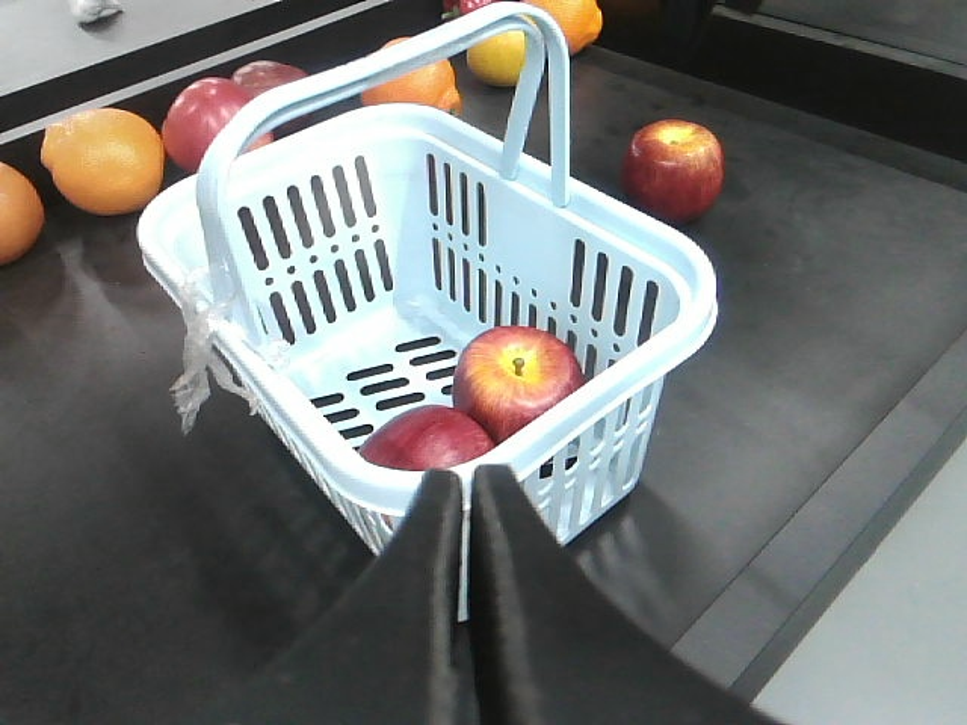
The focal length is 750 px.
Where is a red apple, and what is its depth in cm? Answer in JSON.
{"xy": [431, 437], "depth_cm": 36.4}
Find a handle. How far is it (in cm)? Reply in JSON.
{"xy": [318, 91], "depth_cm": 27.7}
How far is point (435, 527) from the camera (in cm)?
9.4
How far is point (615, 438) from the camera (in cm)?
35.6
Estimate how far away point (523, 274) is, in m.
0.441
